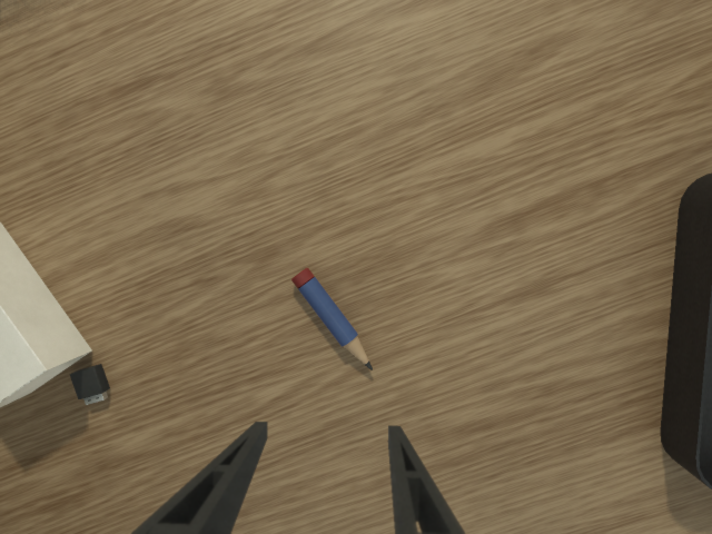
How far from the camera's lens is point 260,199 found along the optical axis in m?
0.373

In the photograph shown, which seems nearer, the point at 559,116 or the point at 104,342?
the point at 559,116

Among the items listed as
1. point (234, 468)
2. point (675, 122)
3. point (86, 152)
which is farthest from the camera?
point (86, 152)

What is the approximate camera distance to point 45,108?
0.375 m

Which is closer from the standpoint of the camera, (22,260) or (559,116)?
(559,116)

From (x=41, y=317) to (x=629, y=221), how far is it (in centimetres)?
49.9

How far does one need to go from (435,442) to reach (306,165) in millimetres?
269

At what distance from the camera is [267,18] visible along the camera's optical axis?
0.359m

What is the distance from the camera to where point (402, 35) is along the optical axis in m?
0.355

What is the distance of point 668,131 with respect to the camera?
351 millimetres

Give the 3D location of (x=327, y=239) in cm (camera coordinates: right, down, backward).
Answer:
(-2.5, -2.4, -37.3)

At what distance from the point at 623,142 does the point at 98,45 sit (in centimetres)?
44.7

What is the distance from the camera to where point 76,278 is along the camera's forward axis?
38.8cm

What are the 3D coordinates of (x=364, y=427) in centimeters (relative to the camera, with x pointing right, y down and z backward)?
(0.7, 14.4, -38.7)

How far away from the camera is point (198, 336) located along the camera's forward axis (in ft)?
1.271

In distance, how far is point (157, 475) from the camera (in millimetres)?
402

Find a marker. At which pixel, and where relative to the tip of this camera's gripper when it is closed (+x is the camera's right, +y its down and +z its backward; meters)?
[329, 314], offset (-0.014, -0.009, -0.235)

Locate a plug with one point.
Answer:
(90, 384)

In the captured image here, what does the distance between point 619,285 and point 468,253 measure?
12.9cm
